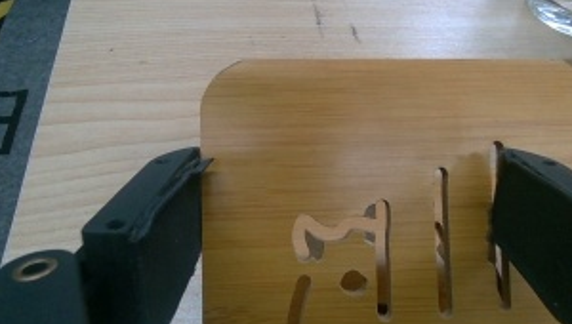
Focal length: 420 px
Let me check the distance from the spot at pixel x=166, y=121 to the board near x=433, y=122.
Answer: roughly 14.5 cm
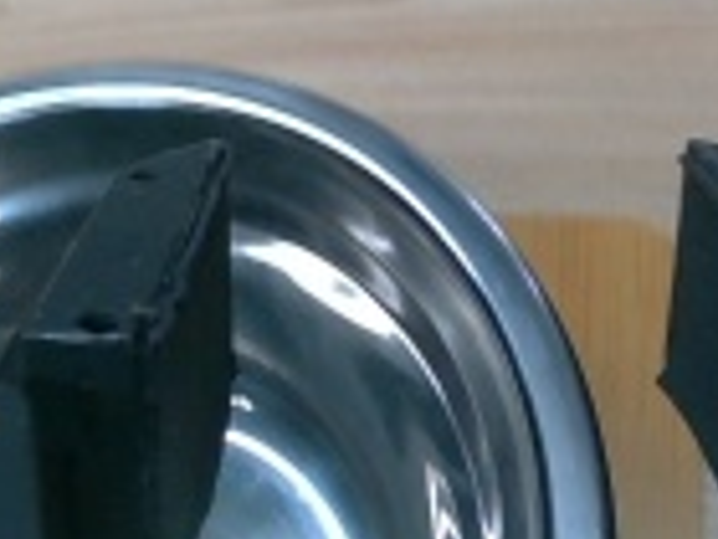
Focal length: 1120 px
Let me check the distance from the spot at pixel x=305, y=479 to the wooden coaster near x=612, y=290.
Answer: roughly 5.7 cm
